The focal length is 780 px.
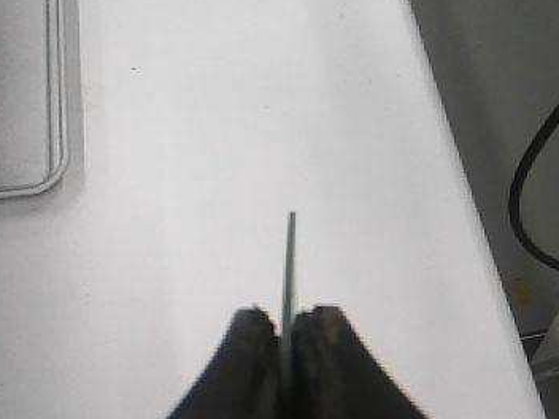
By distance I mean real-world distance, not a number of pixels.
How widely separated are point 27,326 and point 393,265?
156mm

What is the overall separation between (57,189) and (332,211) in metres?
0.125

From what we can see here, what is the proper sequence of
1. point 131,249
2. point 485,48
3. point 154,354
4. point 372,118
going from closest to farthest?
1. point 154,354
2. point 131,249
3. point 372,118
4. point 485,48

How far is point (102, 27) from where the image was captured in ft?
1.304

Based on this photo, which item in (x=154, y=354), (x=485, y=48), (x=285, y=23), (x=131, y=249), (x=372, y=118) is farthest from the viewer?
(x=485, y=48)

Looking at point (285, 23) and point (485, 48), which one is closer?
point (285, 23)

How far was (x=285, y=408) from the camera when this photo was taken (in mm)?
110

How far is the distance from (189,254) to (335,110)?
0.334 ft

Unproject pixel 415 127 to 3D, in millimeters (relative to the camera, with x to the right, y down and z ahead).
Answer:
(65, -39, 373)

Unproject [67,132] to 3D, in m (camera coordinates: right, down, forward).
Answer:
(-0.100, -0.036, 0.368)

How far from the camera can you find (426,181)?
14.17 inches

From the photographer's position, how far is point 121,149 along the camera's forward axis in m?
0.365

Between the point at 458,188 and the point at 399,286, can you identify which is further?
the point at 458,188

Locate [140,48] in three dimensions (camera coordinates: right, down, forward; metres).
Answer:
(-0.070, -0.082, 0.392)

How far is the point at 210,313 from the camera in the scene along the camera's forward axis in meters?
0.330

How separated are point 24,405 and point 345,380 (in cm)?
25.0

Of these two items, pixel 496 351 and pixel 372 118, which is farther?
pixel 372 118

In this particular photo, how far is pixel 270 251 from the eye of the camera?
343 mm

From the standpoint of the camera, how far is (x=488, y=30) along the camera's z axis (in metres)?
1.281

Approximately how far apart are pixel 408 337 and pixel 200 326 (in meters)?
0.087

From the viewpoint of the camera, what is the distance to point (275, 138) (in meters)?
0.369

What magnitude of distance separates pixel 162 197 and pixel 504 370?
0.165 m

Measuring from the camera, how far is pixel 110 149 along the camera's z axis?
365mm
